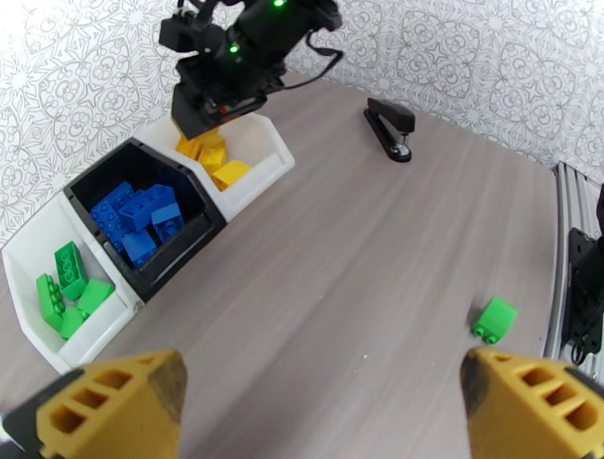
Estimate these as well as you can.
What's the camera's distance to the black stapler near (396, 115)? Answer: 0.413 m
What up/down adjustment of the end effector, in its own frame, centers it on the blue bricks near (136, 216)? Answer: Down 0.043 m
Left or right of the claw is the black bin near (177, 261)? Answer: Left
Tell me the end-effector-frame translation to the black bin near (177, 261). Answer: Left 0.134 m, down 0.079 m and forward 0.171 m
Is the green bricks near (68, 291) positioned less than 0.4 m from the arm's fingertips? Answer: Yes
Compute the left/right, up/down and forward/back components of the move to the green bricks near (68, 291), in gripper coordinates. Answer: Left 0.253 m, down 0.088 m and forward 0.116 m
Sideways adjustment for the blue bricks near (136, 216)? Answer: Left 0.185 m
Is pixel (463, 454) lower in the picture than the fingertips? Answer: Yes
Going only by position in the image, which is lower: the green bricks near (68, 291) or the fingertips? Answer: The fingertips
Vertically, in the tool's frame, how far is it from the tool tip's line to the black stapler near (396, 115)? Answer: Up 0.021 m
